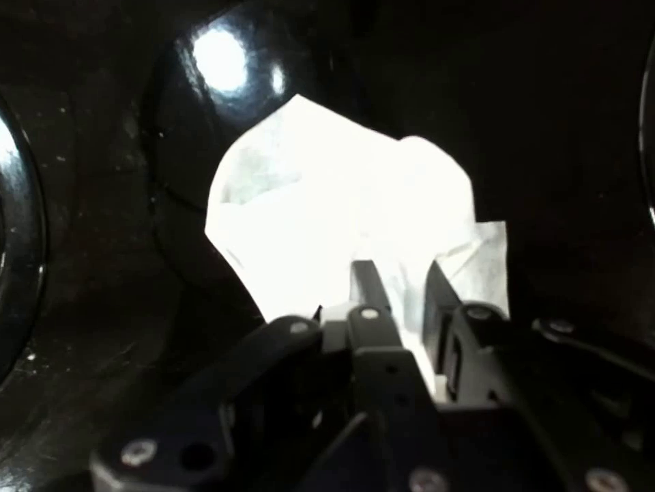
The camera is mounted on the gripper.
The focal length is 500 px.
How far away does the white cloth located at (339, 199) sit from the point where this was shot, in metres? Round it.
about 0.18 metres
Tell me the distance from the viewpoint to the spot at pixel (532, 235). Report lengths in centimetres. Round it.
about 20 centimetres
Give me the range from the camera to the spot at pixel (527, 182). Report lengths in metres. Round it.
about 0.20 metres
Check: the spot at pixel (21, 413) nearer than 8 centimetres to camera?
no
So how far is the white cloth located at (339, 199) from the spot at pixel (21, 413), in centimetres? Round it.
about 16 centimetres
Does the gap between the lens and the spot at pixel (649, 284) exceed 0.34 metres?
no
